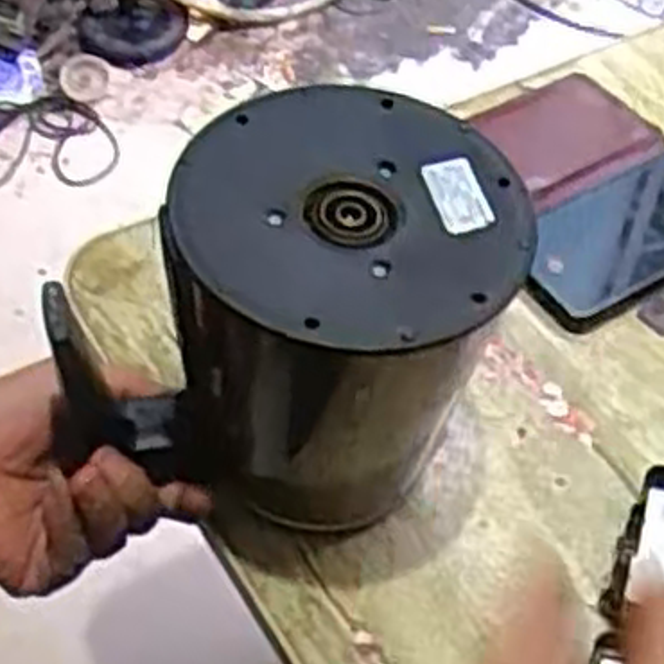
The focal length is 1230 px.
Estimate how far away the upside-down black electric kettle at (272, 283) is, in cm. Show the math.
Edges: (368, 86), (153, 480)
True size ≈ 19.9 cm
Apparent size = √((368 − 153)² + (480 − 86)²) = 449 px
Depth = focal length × true size ÷ apparent size = 1230 × 19.9 ÷ 449 = 54.5 cm
